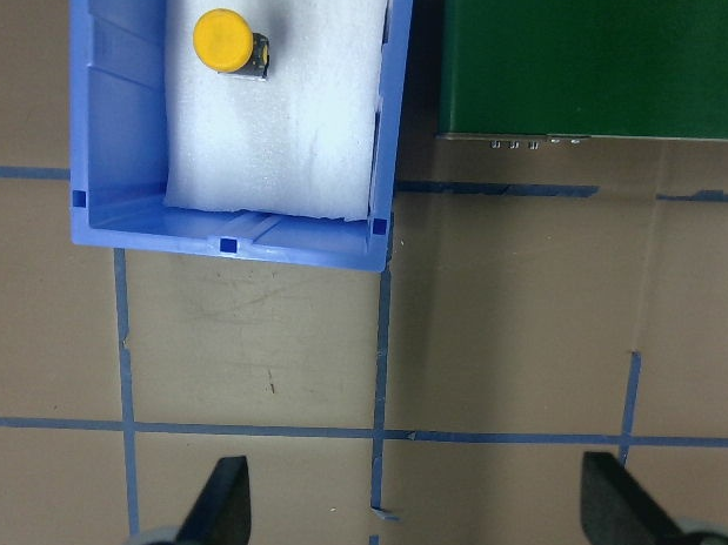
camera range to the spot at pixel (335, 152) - 43.4 centimeters.
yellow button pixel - (225, 41)
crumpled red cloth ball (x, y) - Crumpled red cloth ball not visible.
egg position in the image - Egg not visible.
